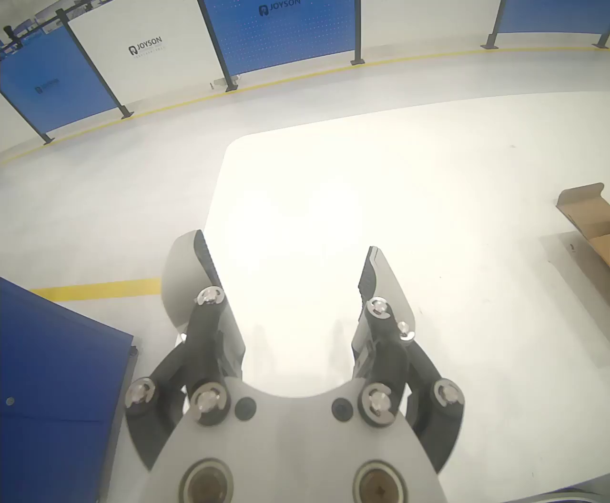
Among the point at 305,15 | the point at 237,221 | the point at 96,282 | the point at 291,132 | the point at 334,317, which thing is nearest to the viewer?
the point at 334,317

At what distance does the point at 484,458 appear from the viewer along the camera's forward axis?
0.529 ft

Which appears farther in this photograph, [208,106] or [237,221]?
[208,106]

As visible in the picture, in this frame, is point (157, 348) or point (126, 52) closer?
point (157, 348)

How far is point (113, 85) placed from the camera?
8.958ft

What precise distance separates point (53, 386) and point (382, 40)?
11.724ft

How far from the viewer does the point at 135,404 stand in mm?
70

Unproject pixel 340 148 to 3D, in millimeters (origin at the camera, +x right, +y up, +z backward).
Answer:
(84, 198, -437)

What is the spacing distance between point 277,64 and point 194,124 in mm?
1192

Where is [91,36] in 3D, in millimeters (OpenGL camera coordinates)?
(-2366, 2483, -2298)

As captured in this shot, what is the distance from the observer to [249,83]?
9.020 ft

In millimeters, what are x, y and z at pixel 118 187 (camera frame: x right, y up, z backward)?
(-1634, 588, -2022)

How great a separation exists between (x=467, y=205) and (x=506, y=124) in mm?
247

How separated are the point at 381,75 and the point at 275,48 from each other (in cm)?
120.5

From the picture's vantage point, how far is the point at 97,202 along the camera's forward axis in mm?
1957

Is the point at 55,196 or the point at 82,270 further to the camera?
the point at 55,196

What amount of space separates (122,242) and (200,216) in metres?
0.60

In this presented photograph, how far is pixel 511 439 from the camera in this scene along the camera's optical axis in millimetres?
164

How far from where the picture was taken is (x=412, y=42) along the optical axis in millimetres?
2329

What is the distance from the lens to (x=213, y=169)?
6.122 ft

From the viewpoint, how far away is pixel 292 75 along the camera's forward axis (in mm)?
2637

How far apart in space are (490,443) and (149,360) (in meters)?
1.30

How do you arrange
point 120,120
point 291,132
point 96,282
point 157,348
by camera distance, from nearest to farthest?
point 291,132, point 157,348, point 96,282, point 120,120
